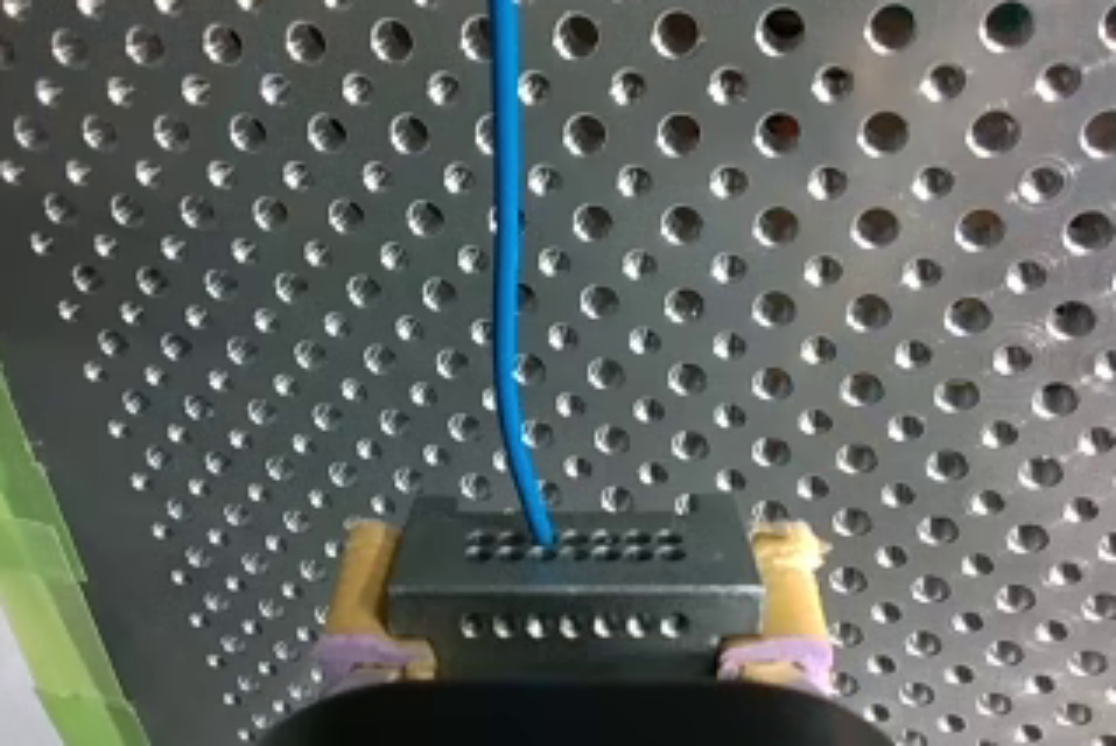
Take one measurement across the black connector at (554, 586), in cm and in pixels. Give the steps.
Physical size ≈ 4.1 cm
Edges: (386, 586), (760, 586)
Size in the image = 760 - 386 = 374 px
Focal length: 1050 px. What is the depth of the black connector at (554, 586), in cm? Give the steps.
Depth = focal length × physical size / size in the image = 1050 × 4.1 / 374 = 11.5 cm
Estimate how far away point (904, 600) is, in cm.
27.5
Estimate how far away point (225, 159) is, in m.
0.248
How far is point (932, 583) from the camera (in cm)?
27.2
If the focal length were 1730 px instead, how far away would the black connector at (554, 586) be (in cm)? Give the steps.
Depth = focal length × physical size / size in the image = 1730 × 4.1 / 374 = 19.0 cm
